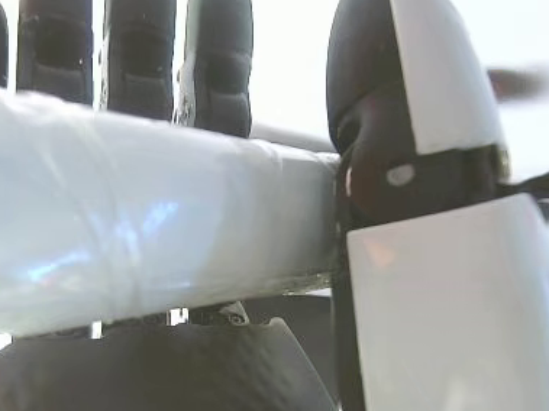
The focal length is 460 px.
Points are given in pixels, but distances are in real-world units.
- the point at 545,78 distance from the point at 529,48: 2 centimetres.
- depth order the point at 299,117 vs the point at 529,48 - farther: The point at 299,117.
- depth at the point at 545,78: 22 centimetres.
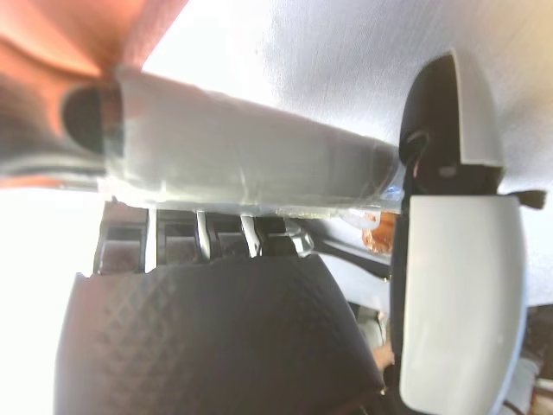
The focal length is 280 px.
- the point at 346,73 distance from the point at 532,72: 8 centimetres.
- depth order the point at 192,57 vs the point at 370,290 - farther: The point at 370,290.
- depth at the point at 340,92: 16 centimetres.
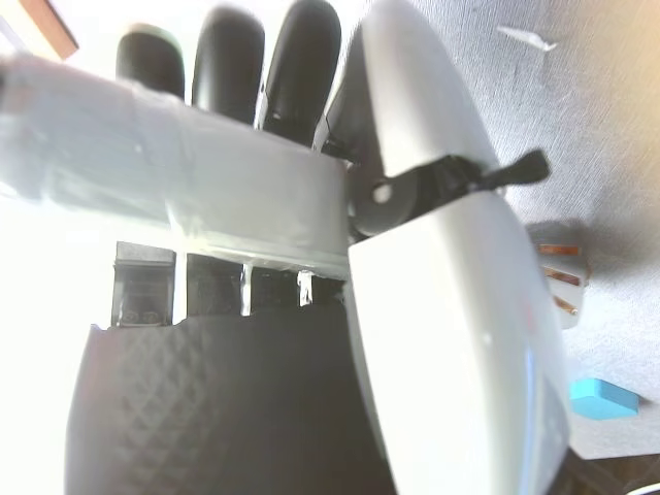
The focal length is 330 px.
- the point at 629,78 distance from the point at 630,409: 26 centimetres.
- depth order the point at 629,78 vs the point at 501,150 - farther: The point at 501,150.
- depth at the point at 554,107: 12 centimetres.
